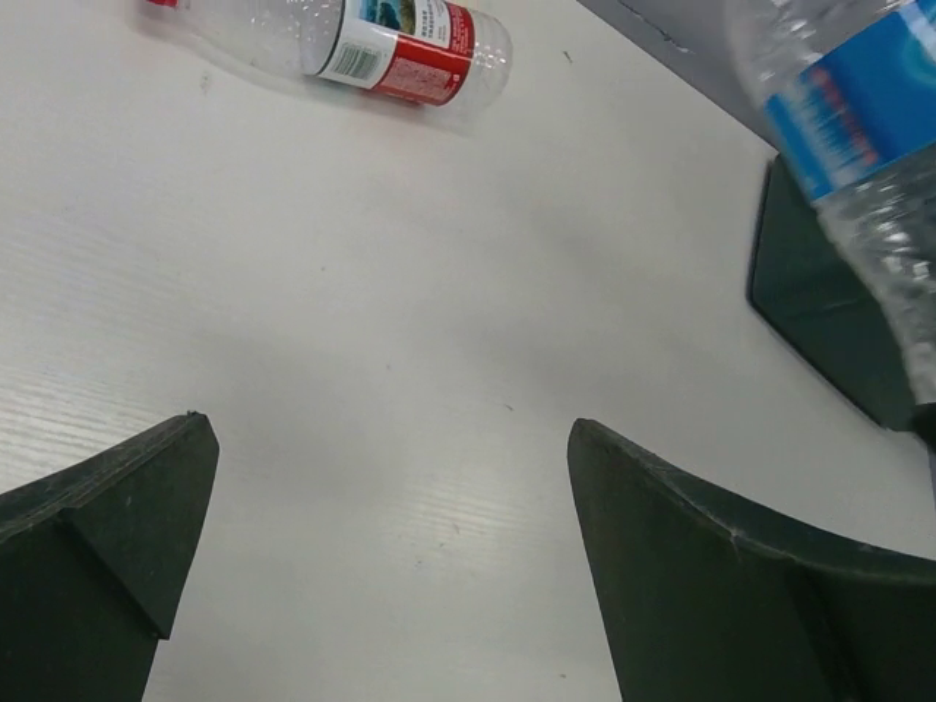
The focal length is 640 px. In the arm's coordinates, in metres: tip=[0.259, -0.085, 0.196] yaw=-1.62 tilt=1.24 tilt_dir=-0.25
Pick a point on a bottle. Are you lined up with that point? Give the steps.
Bottle: at (881, 79)
Spot straight below the gripper: (206, 490)
Gap right in the picture ≈ 0.141 m
Gap up in the picture ≈ 0.116 m
Picture right, in the arm's axes = (cos(yaw), sin(yaw)) = (cos(-1.62), sin(-1.62)) = (-0.049, -0.999)
Picture up, in the arm's axes = (-sin(yaw), cos(yaw)) = (0.999, -0.049)
Move = gap right * picture right + gap up * picture up = 0.141 * (-0.049, -0.999) + 0.116 * (0.999, -0.049) = (0.109, -0.147) m
Goal = tip + move = (0.259, -0.085) + (0.109, -0.147) = (0.368, -0.232) m
Length of the move = sqrt(0.109^2 + (-0.147)^2) = 0.183 m
Lined up (within 0.02 m)? 0.183 >= 0.02, so no
